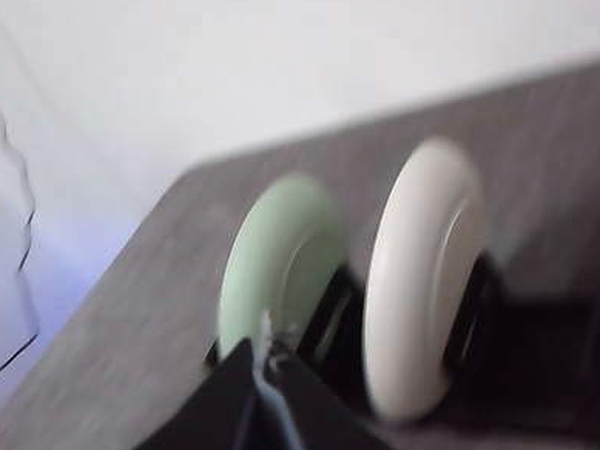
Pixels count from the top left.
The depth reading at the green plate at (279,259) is 54.8 centimeters.
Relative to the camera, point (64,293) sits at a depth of 164.8 centimeters.
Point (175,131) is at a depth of 113.9 centimeters.
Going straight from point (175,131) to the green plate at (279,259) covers 64.8 centimeters.
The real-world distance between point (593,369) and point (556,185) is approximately 22.8 centimeters.
